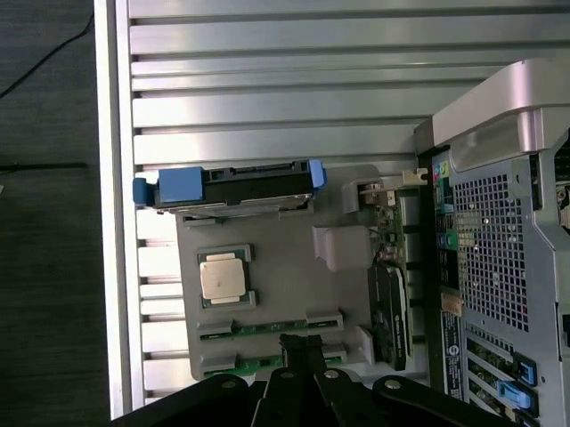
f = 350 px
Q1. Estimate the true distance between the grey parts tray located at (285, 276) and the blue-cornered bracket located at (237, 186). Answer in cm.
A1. The Euclidean distance from the grey parts tray located at (285, 276) to the blue-cornered bracket located at (237, 186) measures 17.0 centimeters.

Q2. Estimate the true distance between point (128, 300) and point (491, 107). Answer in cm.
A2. The Euclidean distance from point (128, 300) to point (491, 107) measures 37.2 centimeters.

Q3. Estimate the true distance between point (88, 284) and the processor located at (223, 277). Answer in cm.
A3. The Euclidean distance from point (88, 284) to the processor located at (223, 277) measures 105.0 centimeters.

